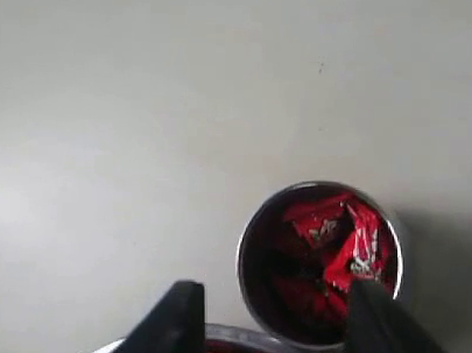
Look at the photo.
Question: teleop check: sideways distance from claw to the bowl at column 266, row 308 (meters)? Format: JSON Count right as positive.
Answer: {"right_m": -0.004}

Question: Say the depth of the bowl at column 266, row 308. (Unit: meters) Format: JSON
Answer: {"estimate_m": 0.236}

